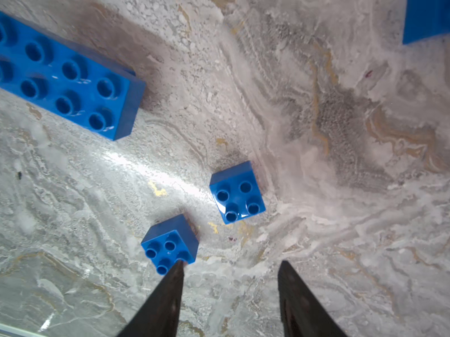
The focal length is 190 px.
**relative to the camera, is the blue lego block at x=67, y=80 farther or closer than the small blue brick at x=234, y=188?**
closer

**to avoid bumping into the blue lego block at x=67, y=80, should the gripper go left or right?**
right

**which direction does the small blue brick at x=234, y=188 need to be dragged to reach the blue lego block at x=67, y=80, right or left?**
left

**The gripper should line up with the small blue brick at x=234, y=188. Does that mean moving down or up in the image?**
up

